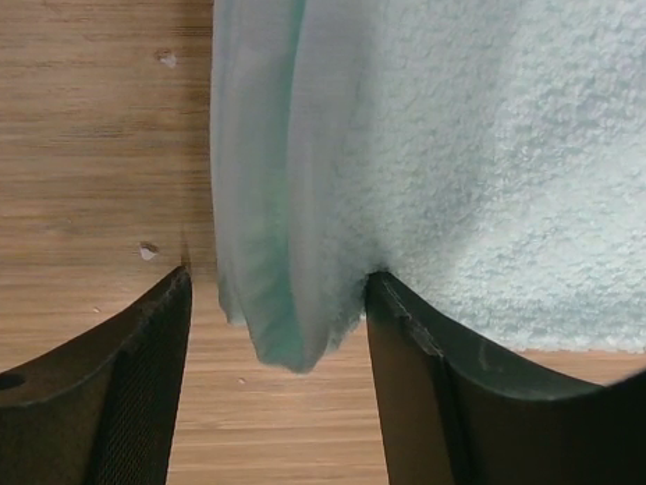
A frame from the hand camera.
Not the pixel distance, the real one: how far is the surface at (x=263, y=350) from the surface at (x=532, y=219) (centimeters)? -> around 8 cm
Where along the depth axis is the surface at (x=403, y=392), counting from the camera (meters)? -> around 0.10 m
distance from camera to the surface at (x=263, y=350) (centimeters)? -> around 16 cm
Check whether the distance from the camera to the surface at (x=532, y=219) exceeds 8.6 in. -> nope
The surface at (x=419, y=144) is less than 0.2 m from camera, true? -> yep
